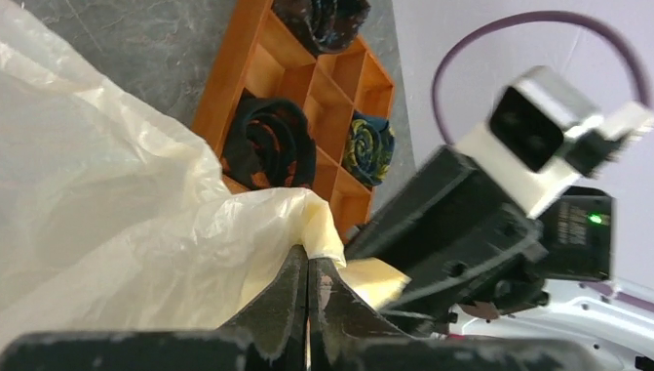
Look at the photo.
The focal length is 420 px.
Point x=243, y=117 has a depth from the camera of fourteen inches.
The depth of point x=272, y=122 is sixteen inches.
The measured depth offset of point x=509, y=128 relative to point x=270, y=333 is six inches.
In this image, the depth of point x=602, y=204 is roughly ten inches.
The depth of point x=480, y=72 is twenty-eight inches.
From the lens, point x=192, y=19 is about fifteen inches away.
